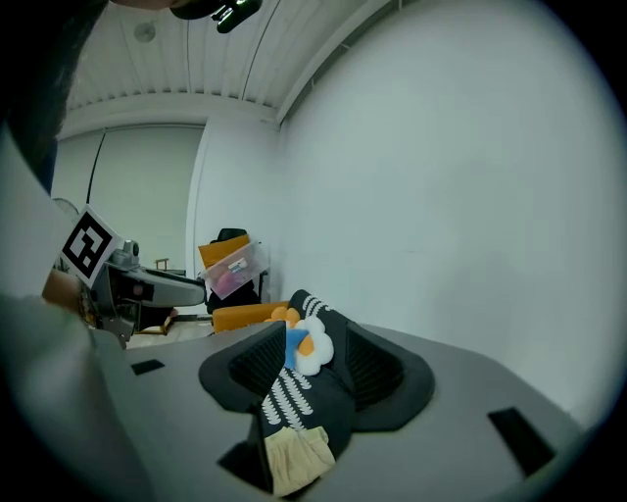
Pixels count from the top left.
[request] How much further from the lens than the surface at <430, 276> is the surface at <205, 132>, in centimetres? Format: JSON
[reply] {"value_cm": 88.1}
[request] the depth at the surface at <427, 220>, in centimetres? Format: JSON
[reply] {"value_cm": 42.1}
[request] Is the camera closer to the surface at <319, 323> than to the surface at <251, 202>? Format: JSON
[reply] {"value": true}
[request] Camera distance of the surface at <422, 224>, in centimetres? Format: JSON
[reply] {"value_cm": 43.7}
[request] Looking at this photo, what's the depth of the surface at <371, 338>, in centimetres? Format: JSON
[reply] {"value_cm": 7.5}
